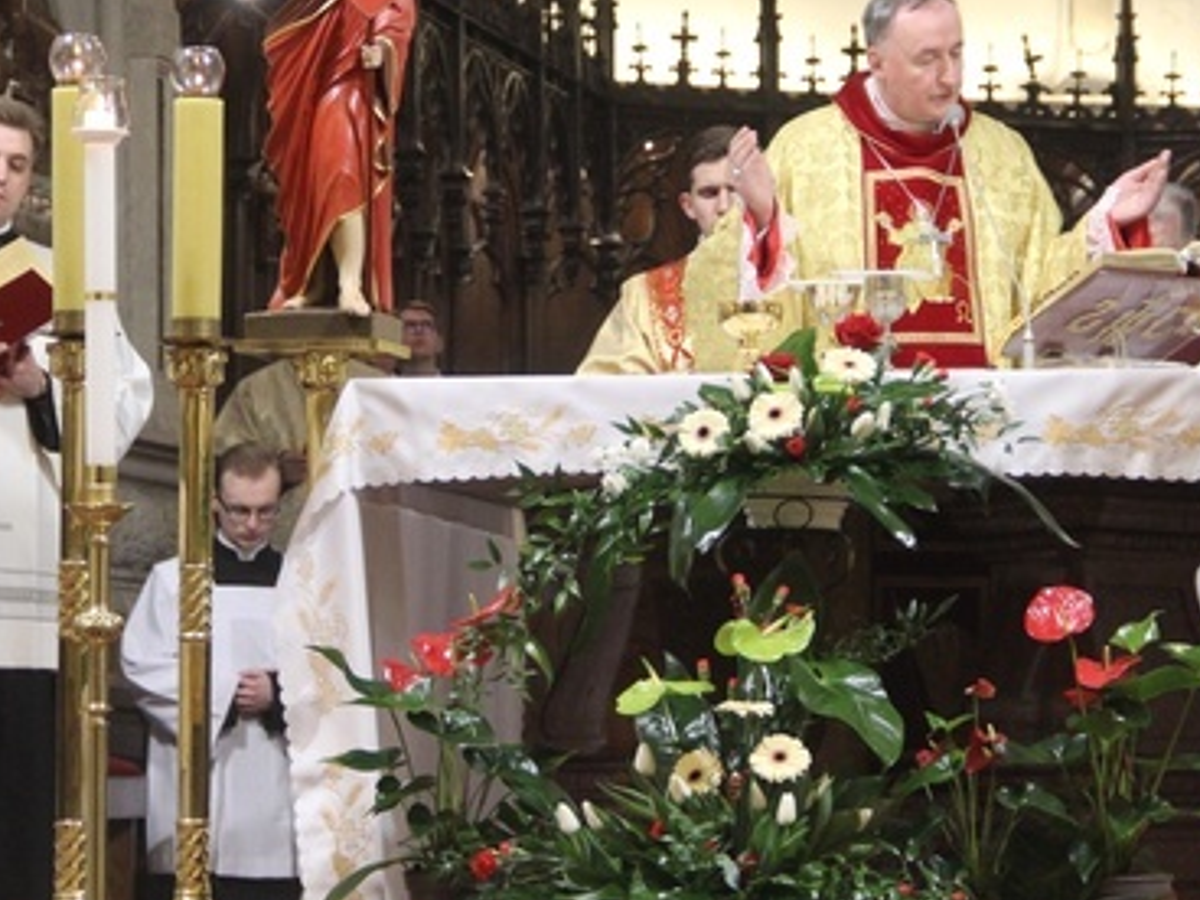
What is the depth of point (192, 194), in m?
4.949
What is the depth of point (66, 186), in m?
5.004
